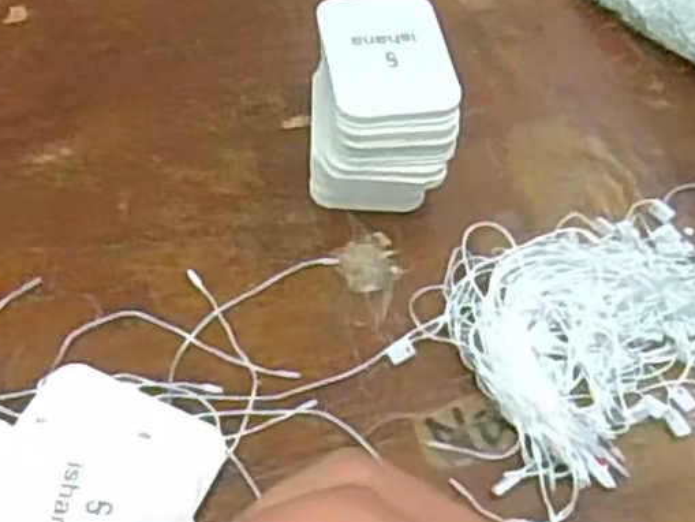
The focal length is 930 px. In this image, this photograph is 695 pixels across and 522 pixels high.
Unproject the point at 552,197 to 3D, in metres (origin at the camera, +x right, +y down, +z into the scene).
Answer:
(0.091, -0.028, 0.409)

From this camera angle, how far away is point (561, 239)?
1.232 feet

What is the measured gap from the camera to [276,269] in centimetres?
38.3

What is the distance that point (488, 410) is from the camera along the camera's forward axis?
0.351m

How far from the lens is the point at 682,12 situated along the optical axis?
438 mm

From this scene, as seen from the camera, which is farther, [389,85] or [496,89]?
[496,89]

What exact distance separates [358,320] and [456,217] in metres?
0.068

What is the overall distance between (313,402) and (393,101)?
0.393ft

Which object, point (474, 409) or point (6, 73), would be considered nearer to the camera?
point (474, 409)

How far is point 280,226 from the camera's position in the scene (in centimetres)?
39.5

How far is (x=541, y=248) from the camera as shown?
0.374 meters

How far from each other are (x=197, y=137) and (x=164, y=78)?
0.042 meters

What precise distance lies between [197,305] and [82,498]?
0.089 meters

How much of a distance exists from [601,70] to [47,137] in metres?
0.265

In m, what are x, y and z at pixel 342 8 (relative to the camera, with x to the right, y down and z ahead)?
(-0.002, -0.106, 0.385)

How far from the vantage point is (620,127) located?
1.414 feet

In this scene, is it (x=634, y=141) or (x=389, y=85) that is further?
(x=634, y=141)

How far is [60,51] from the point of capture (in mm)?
446

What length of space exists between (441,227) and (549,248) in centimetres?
4.9

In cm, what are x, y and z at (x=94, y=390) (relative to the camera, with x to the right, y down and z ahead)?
(-9.0, 4.5, 33.7)

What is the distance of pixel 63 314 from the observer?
367 mm
